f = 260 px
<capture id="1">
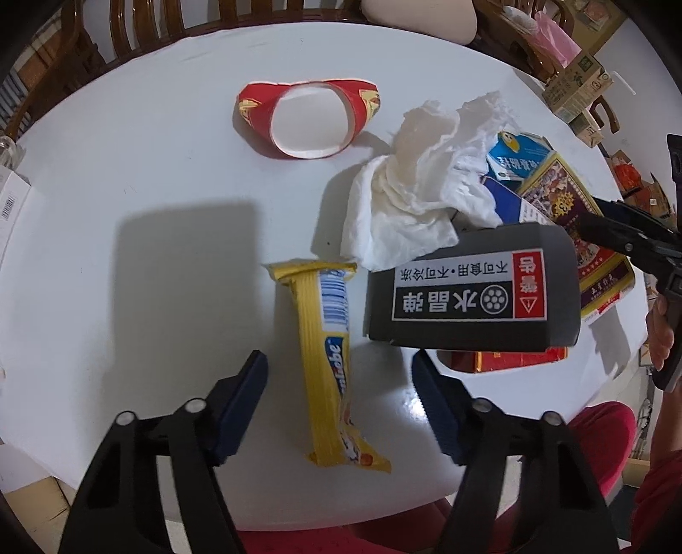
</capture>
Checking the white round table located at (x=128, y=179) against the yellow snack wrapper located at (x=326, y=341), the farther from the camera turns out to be the white round table.
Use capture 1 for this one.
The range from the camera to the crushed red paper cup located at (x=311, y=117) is 116 mm.
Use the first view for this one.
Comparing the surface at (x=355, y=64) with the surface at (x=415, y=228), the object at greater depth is the surface at (x=355, y=64).
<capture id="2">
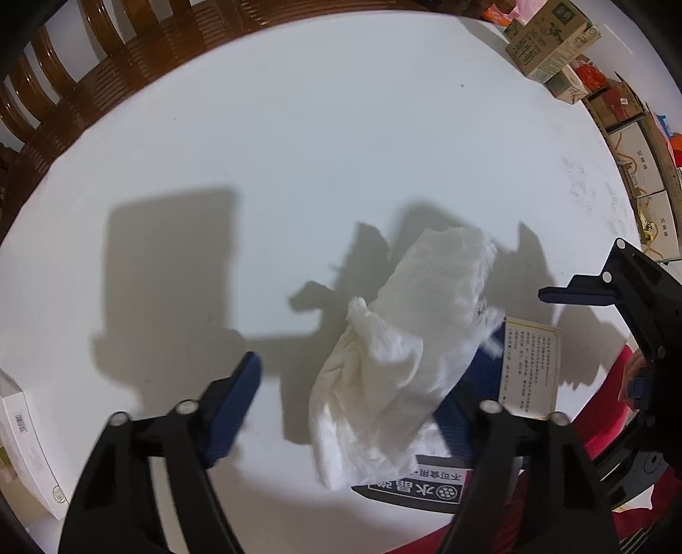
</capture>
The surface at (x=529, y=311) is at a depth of 154 mm.
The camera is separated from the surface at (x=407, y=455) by 90 mm.
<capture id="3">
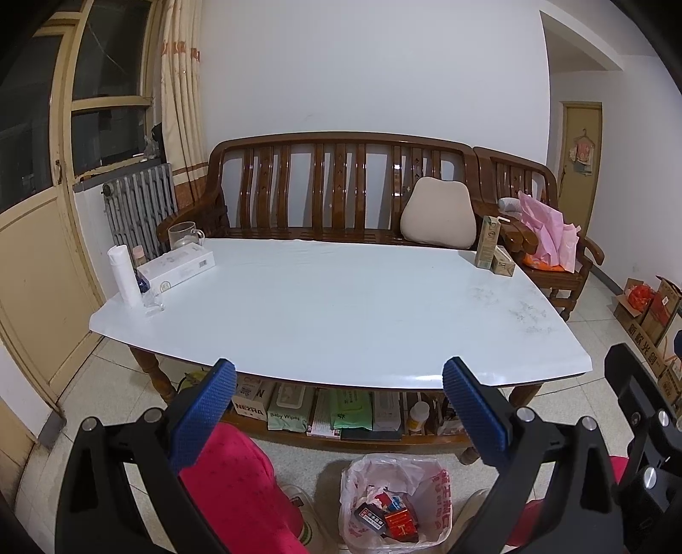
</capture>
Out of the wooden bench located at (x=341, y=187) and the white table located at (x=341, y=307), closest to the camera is the white table.
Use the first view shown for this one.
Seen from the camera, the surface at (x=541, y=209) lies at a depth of 130 mm.
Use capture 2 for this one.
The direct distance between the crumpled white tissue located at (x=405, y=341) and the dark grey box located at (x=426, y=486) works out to 87 mm.
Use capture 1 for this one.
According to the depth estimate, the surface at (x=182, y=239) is 127 mm from the camera.
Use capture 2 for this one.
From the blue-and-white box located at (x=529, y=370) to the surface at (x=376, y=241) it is 116 mm.
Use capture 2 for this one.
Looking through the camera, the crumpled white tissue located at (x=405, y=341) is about 87 mm away.
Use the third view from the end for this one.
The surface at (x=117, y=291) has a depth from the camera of 116 mm.
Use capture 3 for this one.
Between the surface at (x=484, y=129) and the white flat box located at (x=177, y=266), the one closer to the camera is the white flat box located at (x=177, y=266).
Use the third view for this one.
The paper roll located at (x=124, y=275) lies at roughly 419 mm from the camera.
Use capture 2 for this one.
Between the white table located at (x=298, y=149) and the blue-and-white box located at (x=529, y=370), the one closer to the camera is the blue-and-white box.
